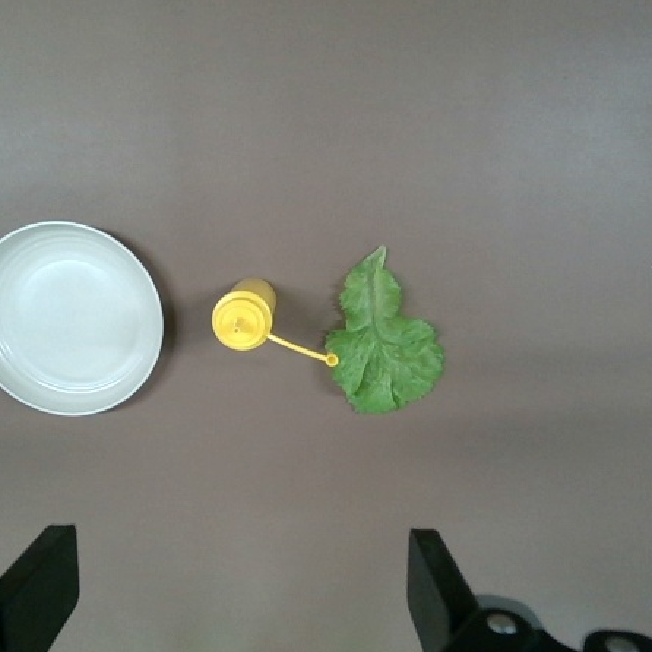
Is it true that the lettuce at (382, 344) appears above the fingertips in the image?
Yes.

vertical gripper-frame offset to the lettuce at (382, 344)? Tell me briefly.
Estimate: 0.5 cm up.

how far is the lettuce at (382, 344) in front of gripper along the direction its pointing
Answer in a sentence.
It's 41.2 cm.

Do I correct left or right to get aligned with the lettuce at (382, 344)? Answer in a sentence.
I'd say right.

